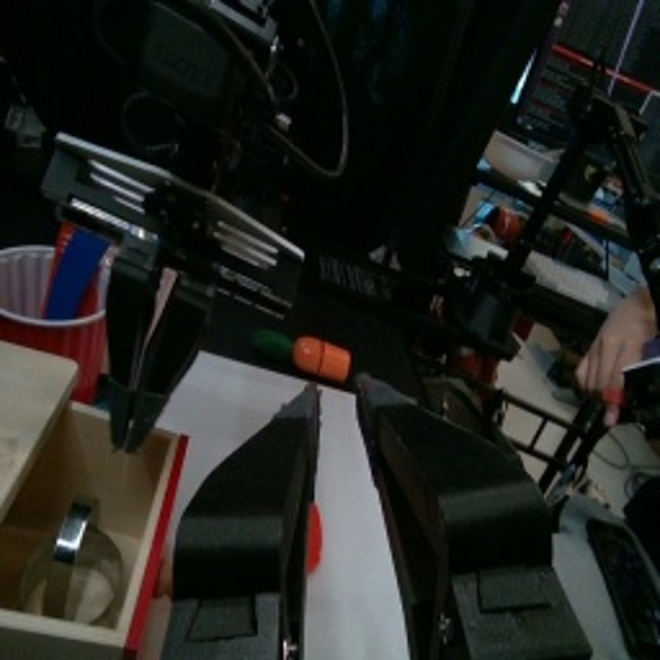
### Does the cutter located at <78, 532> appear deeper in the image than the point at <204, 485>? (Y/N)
Y

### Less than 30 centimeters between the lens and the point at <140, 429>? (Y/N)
Y

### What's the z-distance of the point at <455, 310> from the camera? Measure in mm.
786 millimeters

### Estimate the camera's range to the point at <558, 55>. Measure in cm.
81.9 centimeters

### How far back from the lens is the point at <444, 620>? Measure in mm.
75 millimeters

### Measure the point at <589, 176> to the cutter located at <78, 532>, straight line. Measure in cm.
116.1 centimeters

